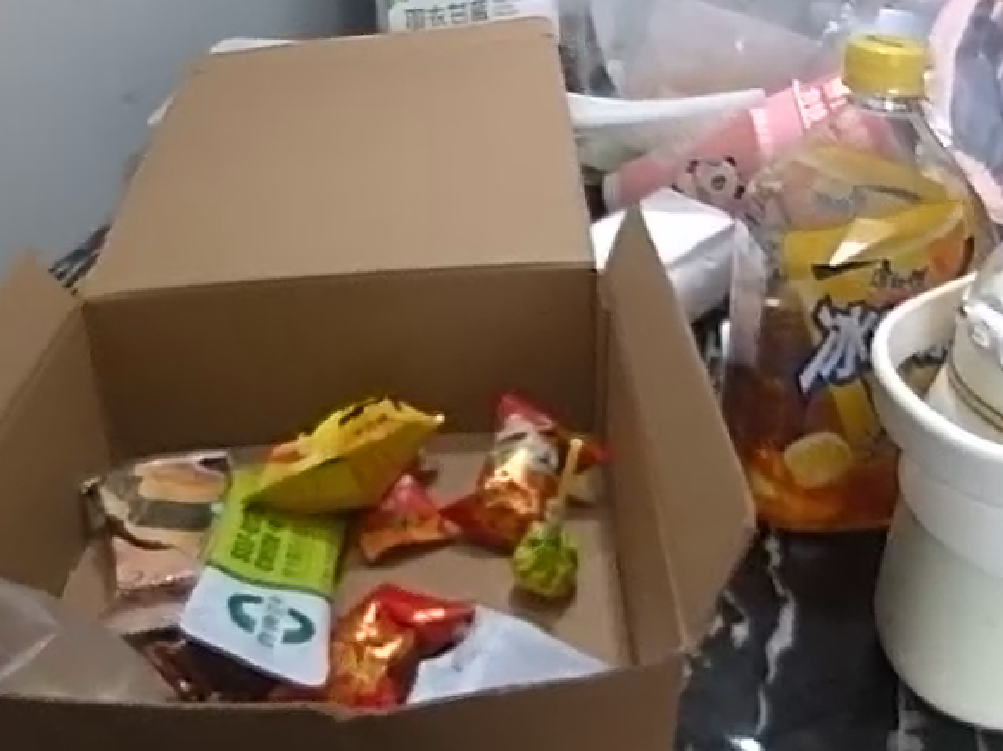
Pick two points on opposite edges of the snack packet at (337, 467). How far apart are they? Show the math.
True span ≈ 7.3 cm
Endpoints: (270, 507), (431, 413)
Apparent span = √((431 − 270)² + (507 − 413)²) = 186 px
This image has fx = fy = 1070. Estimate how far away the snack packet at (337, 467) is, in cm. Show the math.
Distance = focal length × true span ÷ apparent span = 1070 × 7.3 ÷ 186 = 42.0 cm
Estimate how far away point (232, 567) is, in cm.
37.5
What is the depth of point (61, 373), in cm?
43.2
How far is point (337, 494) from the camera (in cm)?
41.8
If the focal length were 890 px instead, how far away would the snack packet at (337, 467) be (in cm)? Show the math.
Distance = focal length × true span ÷ apparent span = 890 × 7.3 ÷ 186 = 34.9 cm
